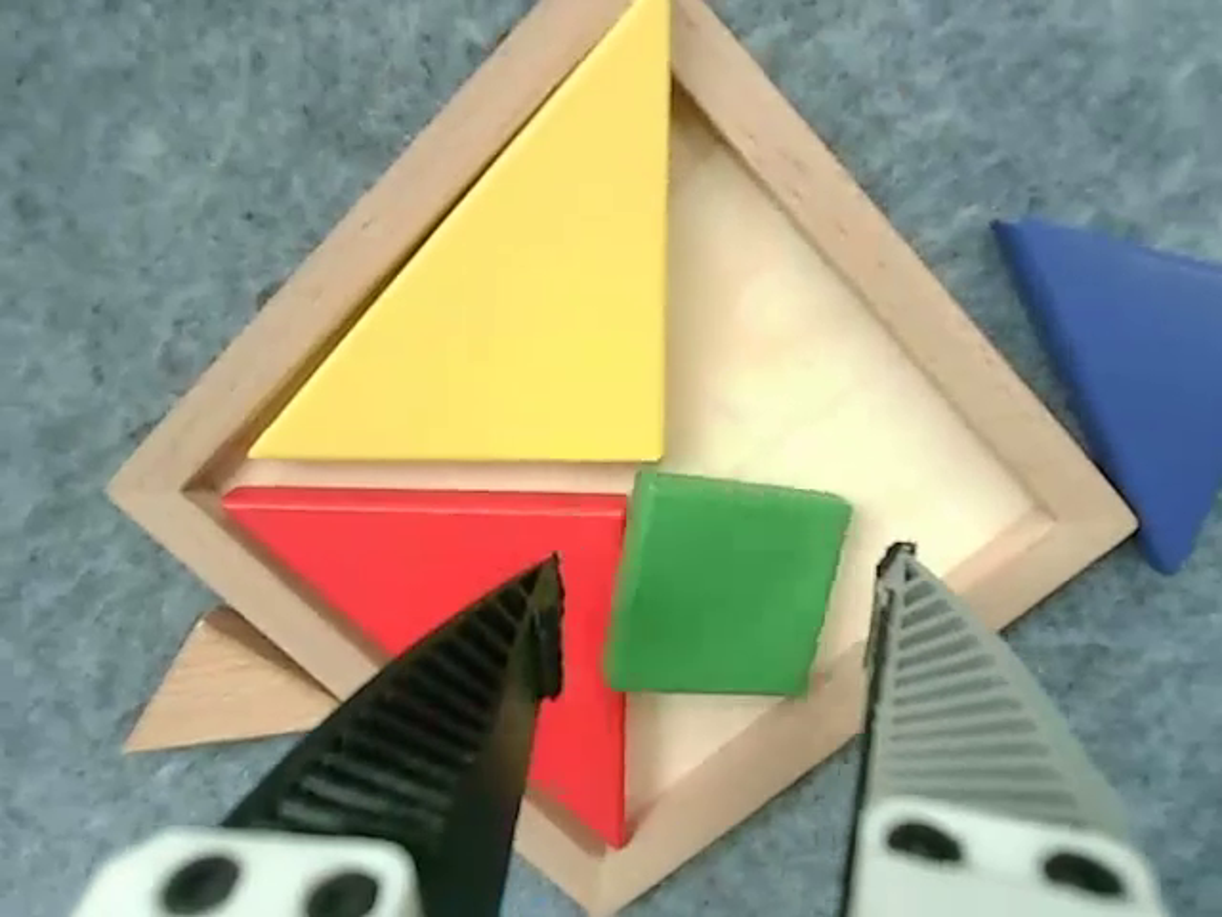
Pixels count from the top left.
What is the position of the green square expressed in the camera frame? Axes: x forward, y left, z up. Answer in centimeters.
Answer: (14.2, -2.0, -1.8)
